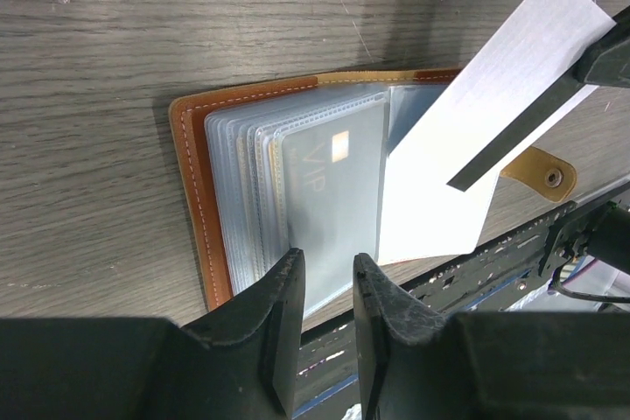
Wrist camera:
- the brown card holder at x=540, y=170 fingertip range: 12.3 cm.
